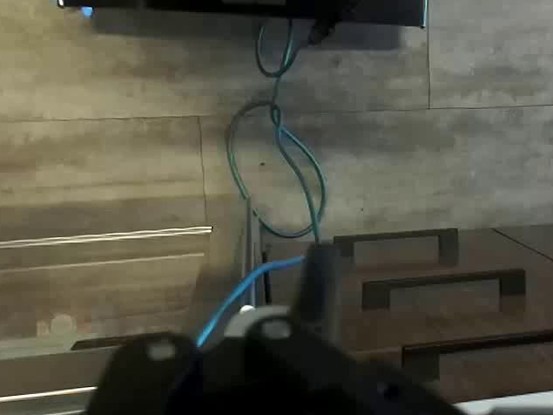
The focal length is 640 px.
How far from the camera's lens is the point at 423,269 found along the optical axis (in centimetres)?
92.2

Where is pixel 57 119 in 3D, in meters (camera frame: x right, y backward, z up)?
(-0.396, -1.266, 0.162)

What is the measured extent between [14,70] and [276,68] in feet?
1.531

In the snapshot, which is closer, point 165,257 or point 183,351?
point 183,351

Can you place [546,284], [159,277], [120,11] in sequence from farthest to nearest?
[120,11], [159,277], [546,284]

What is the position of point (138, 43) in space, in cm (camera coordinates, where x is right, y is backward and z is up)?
(-25.0, -124.6, 30.5)

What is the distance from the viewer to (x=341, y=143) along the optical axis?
4.188 feet

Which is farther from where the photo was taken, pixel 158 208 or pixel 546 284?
pixel 158 208

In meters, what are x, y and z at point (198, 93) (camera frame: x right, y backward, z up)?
(-0.143, -1.261, 0.217)

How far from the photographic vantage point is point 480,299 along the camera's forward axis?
770 mm

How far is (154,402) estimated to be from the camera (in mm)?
100

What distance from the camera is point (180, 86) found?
1258 mm

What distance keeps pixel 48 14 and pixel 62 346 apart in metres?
0.803

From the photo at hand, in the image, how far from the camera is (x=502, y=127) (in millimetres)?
1278

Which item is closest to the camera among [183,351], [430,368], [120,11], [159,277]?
[183,351]

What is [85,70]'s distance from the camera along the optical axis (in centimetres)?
125.3

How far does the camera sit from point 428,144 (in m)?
1.281

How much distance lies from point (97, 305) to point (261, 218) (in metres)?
0.379

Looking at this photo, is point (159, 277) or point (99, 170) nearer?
point (159, 277)

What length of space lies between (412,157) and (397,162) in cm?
3.3

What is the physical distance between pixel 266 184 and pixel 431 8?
1.580ft

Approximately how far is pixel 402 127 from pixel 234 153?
0.339 m

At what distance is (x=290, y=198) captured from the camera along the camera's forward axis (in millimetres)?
1292
